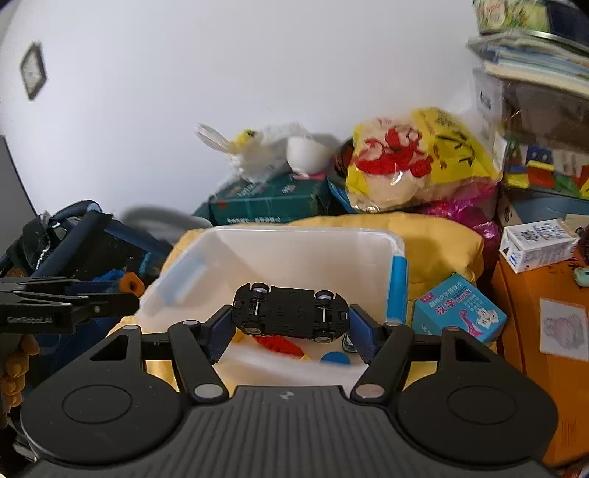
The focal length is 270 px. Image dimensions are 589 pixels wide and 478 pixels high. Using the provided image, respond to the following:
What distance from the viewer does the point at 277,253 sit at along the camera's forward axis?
33.5 centimetres

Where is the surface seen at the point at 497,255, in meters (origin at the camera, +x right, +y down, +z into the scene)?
(0.293, 0.011, 0.318)

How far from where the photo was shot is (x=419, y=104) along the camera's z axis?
49.2 cm

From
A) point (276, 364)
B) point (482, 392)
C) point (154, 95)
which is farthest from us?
point (154, 95)

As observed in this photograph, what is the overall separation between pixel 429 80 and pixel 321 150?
0.957 feet

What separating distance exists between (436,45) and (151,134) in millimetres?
784

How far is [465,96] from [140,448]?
67.9cm

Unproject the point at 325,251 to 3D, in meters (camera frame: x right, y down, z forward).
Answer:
(0.035, 0.004, 0.311)

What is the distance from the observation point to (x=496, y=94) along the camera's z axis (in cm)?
27.0

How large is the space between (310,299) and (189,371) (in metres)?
0.075

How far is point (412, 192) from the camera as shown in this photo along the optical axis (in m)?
0.348

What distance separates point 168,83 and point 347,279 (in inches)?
26.61

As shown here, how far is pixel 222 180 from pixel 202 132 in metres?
0.335

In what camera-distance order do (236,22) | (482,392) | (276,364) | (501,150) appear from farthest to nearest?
(236,22) > (501,150) > (276,364) > (482,392)

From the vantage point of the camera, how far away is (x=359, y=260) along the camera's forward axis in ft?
0.990

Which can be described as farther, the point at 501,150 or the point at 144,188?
the point at 144,188

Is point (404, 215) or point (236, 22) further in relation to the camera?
point (236, 22)

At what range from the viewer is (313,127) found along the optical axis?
1.946 feet

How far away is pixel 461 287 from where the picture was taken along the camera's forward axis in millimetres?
276

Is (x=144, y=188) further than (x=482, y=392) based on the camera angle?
Yes

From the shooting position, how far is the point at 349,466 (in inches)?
1.39

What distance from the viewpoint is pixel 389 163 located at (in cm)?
34.8

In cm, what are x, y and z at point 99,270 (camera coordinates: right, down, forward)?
(-54.5, 6.3, 62.5)
